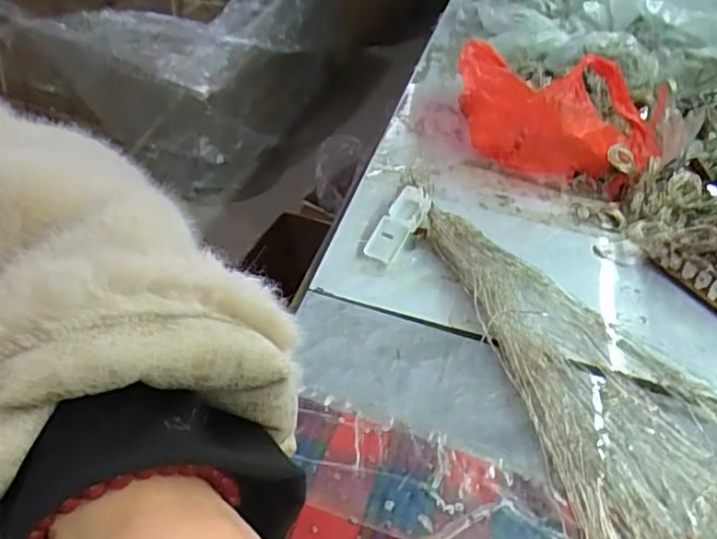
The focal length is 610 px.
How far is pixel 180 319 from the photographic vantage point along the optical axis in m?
0.167

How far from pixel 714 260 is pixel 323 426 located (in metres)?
0.258

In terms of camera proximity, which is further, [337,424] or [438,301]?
[438,301]

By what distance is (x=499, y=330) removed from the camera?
309mm

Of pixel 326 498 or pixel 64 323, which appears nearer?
pixel 64 323

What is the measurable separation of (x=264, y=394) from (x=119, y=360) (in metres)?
0.047

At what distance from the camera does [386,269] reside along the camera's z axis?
1.178ft

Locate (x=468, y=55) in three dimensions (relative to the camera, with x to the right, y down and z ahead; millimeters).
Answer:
(88, -171, 494)

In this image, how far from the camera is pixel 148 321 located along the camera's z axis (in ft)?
0.530

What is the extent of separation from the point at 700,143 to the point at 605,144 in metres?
0.073

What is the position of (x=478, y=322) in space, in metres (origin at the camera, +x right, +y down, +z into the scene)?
(0.064, 0.028, 0.328)

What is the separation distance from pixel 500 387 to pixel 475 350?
0.085 feet

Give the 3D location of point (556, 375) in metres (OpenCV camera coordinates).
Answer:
(0.095, 0.051, 0.294)

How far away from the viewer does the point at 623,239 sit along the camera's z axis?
403 millimetres

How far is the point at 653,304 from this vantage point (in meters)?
0.363

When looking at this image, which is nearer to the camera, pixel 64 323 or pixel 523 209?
pixel 64 323

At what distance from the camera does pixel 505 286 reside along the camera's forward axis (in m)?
0.334

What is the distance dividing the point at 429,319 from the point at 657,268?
161mm

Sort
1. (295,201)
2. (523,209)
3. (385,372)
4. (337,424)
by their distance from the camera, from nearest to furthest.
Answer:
(337,424) → (385,372) → (523,209) → (295,201)

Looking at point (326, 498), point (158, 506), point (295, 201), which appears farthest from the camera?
point (295, 201)

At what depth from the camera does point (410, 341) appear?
1.047ft

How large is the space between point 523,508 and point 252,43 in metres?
1.573

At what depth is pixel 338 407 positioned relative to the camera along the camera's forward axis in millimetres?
281
